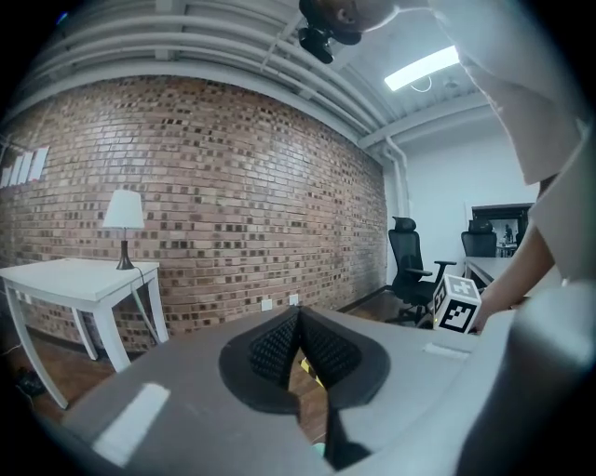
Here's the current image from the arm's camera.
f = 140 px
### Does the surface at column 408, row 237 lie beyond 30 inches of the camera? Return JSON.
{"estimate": true}

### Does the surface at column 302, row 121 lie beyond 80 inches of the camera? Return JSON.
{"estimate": false}

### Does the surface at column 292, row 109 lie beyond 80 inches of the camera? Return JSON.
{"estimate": false}

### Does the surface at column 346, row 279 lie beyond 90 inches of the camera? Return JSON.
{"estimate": false}

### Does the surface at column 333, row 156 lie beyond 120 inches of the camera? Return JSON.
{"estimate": false}

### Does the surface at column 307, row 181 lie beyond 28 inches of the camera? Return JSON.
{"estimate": true}

